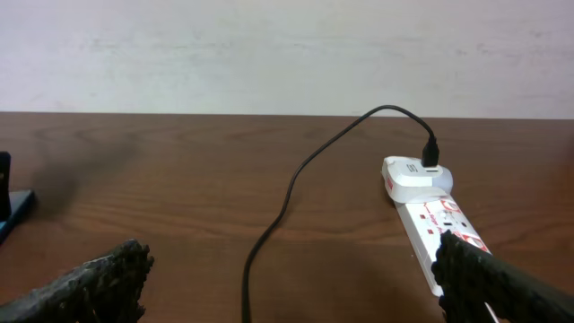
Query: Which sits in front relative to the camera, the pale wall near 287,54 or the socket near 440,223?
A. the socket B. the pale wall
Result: A.
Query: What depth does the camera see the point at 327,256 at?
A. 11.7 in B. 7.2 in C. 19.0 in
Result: A.
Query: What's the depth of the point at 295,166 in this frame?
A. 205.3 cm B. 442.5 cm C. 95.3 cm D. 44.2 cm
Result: D.
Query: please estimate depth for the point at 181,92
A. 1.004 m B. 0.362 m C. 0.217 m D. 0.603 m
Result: D.
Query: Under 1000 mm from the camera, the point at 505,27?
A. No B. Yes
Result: B.
